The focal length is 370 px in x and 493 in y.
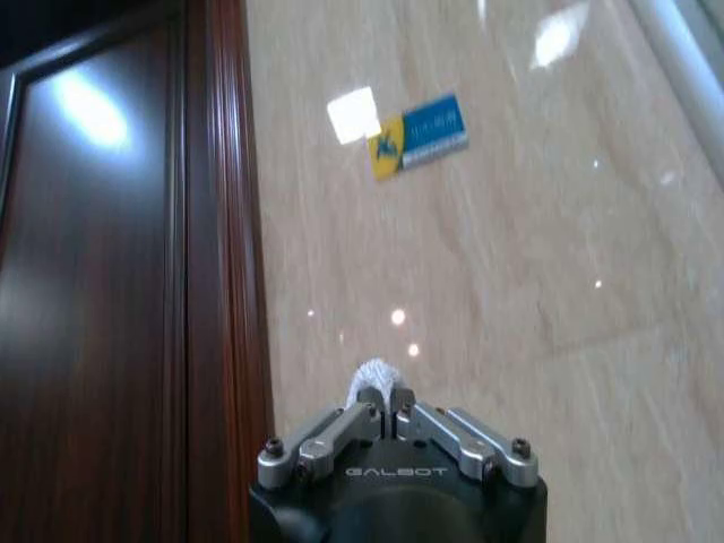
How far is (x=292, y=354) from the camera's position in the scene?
42.1 centimetres

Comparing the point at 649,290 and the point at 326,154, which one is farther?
the point at 326,154

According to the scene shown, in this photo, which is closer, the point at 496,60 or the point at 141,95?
the point at 496,60

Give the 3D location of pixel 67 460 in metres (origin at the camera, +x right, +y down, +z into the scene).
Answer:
(-0.482, 0.220, 0.573)

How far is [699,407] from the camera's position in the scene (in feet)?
1.04

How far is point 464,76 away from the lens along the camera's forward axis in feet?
1.52

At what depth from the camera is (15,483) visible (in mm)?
581

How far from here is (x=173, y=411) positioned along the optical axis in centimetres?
55.4

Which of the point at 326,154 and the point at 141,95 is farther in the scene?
the point at 141,95

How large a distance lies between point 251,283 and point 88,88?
2.133ft

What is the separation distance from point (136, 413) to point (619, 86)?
0.74 m

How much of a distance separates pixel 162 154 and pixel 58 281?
262mm

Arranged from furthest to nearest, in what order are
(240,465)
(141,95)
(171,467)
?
(141,95), (171,467), (240,465)

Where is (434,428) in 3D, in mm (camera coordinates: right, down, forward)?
(26, 45, 145)

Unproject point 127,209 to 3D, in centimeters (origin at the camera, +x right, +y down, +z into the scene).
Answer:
(-45.3, -9.4, 67.6)

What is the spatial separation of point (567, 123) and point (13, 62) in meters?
1.16

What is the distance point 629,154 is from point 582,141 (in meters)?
0.05

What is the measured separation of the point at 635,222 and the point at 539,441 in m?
0.19

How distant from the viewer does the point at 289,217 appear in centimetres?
47.1

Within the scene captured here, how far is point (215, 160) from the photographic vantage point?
1.668ft

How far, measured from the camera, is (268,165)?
502mm

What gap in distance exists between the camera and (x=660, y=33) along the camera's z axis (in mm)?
410

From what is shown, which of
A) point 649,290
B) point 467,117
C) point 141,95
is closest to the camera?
point 649,290
